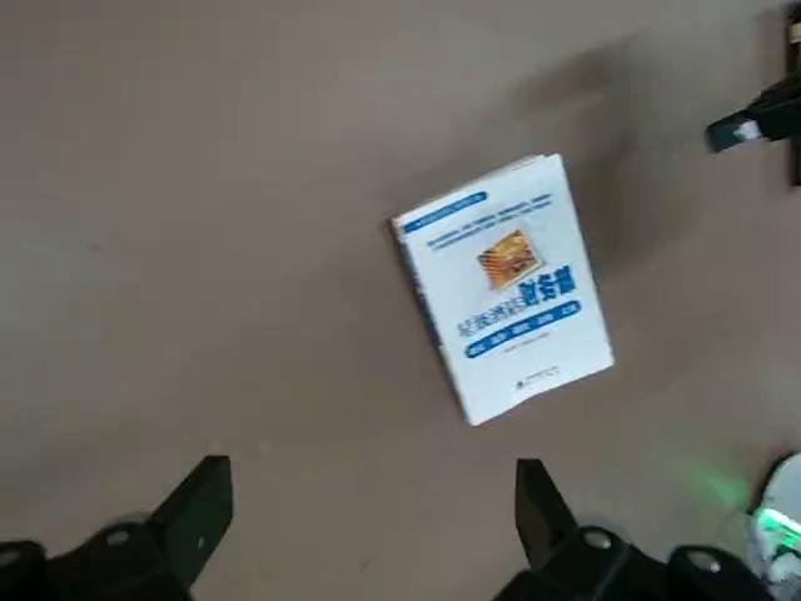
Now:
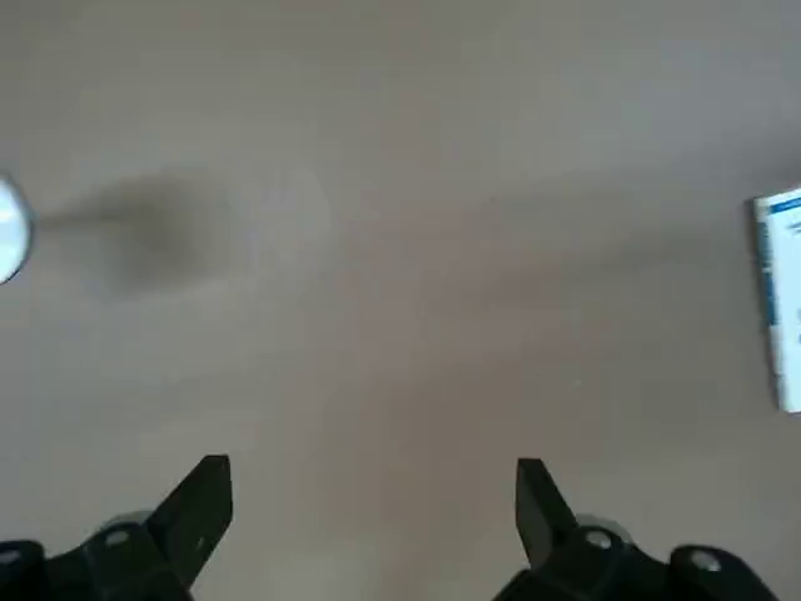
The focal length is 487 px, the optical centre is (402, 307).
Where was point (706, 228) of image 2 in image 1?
[350, 256]
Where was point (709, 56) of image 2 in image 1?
[305, 67]
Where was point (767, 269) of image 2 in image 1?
[420, 290]
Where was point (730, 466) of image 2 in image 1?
[437, 491]
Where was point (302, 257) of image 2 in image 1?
out of view
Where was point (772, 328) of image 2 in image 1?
[441, 349]
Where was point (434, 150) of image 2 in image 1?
out of view
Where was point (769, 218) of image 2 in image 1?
[407, 238]
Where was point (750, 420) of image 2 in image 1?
[444, 441]
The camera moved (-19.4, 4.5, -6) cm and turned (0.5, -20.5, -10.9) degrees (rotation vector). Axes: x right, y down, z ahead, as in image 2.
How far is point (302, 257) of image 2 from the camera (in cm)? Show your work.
Same point in image 1: out of view, so can't triangulate
Depth ~ 51.4 cm
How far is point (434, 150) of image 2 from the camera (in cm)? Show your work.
Same point in image 1: out of view, so can't triangulate
Depth ~ 49.1 cm
